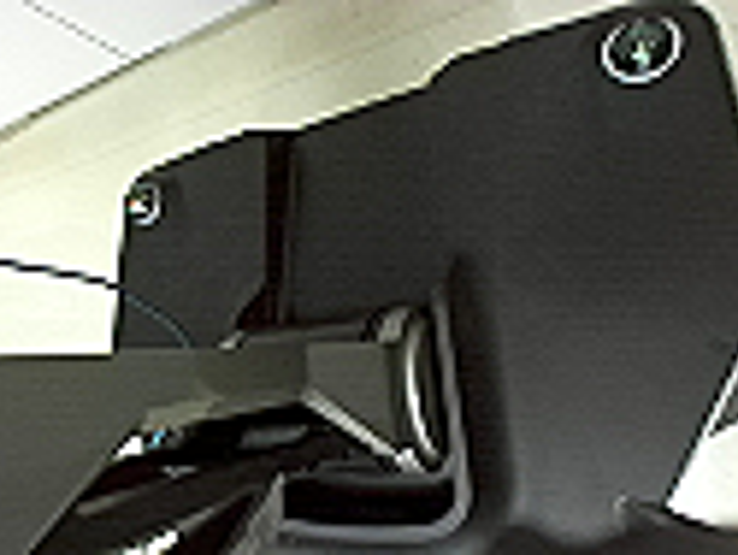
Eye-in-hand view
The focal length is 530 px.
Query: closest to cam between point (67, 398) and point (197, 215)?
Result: point (67, 398)
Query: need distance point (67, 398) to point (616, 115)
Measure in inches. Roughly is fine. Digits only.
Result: 16
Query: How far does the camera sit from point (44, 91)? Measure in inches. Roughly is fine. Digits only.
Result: 40
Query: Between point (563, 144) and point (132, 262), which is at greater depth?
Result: point (132, 262)
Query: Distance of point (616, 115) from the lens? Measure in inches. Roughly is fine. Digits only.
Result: 16
